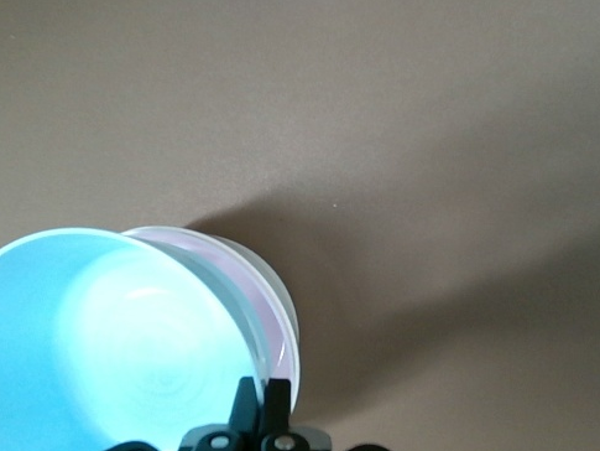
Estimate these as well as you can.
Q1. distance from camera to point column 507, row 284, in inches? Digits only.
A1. 8.6

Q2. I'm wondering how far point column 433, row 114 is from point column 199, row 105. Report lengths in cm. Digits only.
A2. 11.5

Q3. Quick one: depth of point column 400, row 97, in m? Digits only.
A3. 0.220

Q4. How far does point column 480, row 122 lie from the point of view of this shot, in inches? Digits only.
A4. 8.4

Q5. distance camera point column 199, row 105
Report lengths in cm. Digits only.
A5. 24.3

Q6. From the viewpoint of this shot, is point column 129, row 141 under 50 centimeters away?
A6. Yes

